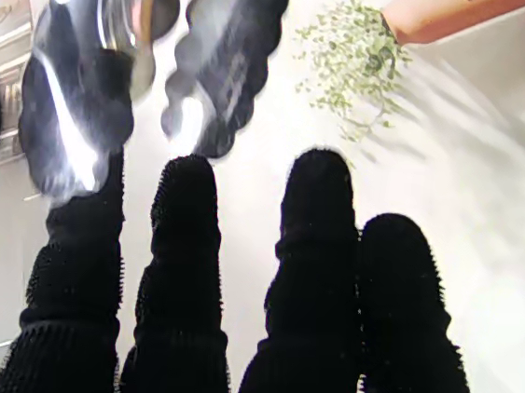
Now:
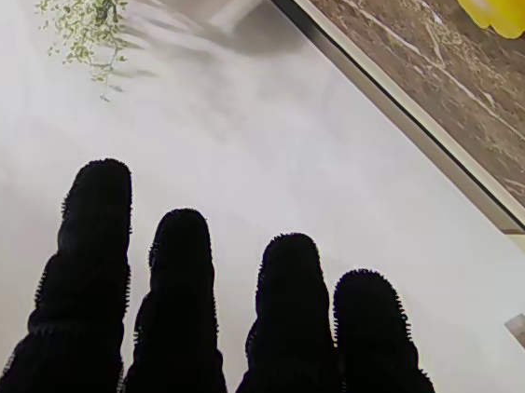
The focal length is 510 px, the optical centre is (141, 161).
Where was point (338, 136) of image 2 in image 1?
out of view
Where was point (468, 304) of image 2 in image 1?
out of view
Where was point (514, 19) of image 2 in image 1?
out of view
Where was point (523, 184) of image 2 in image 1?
out of view
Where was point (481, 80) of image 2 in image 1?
out of view
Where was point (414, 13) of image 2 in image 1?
out of view
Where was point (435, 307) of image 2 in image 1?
out of view
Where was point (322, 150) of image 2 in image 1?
out of view
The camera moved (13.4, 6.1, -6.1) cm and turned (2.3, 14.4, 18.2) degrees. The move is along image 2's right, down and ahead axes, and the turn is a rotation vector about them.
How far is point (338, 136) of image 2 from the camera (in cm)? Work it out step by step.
Same point in image 1: out of view, so can't triangulate
Depth ≈ 58.1 cm
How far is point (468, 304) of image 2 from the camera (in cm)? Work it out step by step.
Same point in image 1: out of view, so can't triangulate
Depth ≈ 49.1 cm
